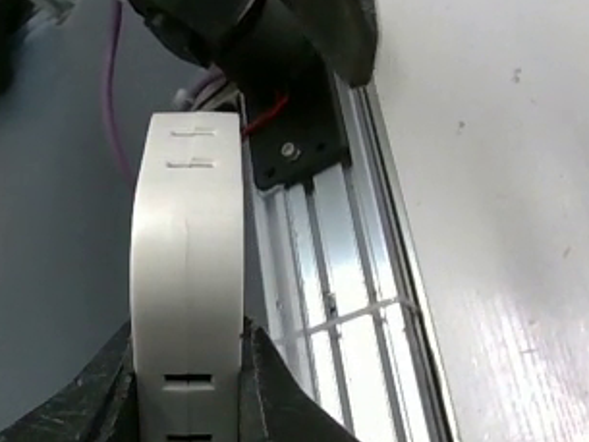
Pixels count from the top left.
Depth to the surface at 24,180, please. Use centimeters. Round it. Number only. 73
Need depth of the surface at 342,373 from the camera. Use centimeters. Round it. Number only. 44
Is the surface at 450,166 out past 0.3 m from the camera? yes
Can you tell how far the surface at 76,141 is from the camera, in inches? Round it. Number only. 28
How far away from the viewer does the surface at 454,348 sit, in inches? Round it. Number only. 16
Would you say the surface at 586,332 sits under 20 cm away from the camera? no
